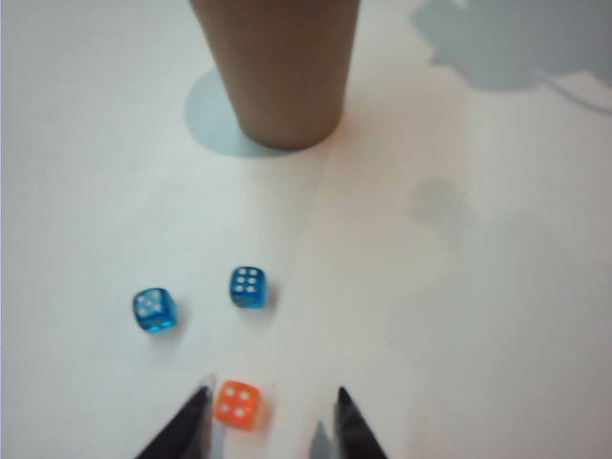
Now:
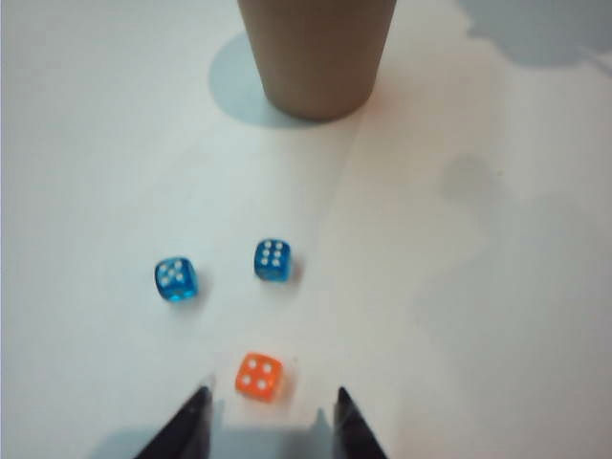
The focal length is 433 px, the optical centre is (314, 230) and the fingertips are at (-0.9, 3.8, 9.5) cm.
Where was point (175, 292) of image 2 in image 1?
[153, 322]
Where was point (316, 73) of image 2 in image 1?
[283, 104]
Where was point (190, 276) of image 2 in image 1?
[168, 306]
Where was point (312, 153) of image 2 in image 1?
[284, 181]
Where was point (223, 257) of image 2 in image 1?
[199, 286]
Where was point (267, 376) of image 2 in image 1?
[245, 403]
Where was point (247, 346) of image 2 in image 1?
[225, 374]
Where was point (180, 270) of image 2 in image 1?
[157, 300]
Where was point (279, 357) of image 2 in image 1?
[257, 383]
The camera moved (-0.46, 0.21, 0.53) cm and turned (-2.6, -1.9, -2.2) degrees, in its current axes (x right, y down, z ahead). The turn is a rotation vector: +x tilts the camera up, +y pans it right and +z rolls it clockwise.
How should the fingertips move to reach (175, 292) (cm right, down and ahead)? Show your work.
In image 1: (153, 322)
Lens distortion: small
Corrected for the turn = (153, 322) rotated by (2.6, 1.9, 2.2) degrees = (167, 295)
Disparity in x = 167 − 175 = -8 px, too small to triangulate
Estimated depth ≈ 14.8 cm
Right of the camera = (x − centre x) × depth ÷ focal length = (175 − 314) × 14.8 ÷ 433 = -4.8 cm
Down from the camera = (y − centre y) × depth ÷ focal length = (292 − 230) × 14.8 ÷ 433 = 2.1 cm
Offset = (right, down, depth) − fingertips = (-4.8, 2.1, 14.8) − (-0.9, 3.8, 9.5) = (-3.9, -1.7, 5.3) cm
Between the fingers? no
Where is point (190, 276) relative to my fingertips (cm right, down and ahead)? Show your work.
In image 1: (168, 306)
Lens distortion: small
Corrected for the turn = (168, 306) rotated by (2.6, 1.9, 2.2) degrees = (182, 280)
Disparity in x = 182 − 190 = -8 px, too small to triangulate
Estimated depth ≈ 14.9 cm
Right of the camera = (x − centre x) × depth ÷ focal length = (190 − 314) × 14.9 ÷ 433 = -4.3 cm
Down from the camera = (y − centre y) × depth ÷ focal length = (276 − 230) × 14.9 ÷ 433 = 1.6 cm
Offset = (right, down, depth) − fingertips = (-4.3, 1.6, 14.9) − (-0.9, 3.8, 9.5) = (-3.4, -2.2, 5.4) cm
Between the fingers? no
